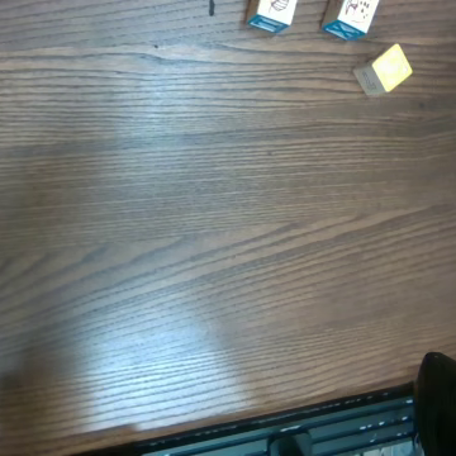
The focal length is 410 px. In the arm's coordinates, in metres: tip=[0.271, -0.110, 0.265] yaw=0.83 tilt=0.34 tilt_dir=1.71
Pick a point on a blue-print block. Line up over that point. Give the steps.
Blue-print block: pixel (337, 27)
Spot straight below the gripper: (125, 206)
Gap right in the image: about 0.178 m
Gap up in the image: about 0.153 m
Image right, in the arm's axes = (cos(yaw), sin(yaw)) = (cos(0.83), sin(0.83)) = (0.675, 0.738)
Image up, in the arm's axes = (-sin(yaw), cos(yaw)) = (-0.738, 0.675)
Move = gap right * image right + gap up * image up = 0.178 * (0.675, 0.738) + 0.153 * (-0.738, 0.675) = (0.007, 0.235) m
New position = tip + move = (0.271, -0.110) + (0.007, 0.235) = (0.278, 0.125) m
Length of the move = sqrt(0.007^2 + 0.235^2) = 0.235 m
Lined up to begin with (within 0.02 m)? 0.235 >= 0.02, so no
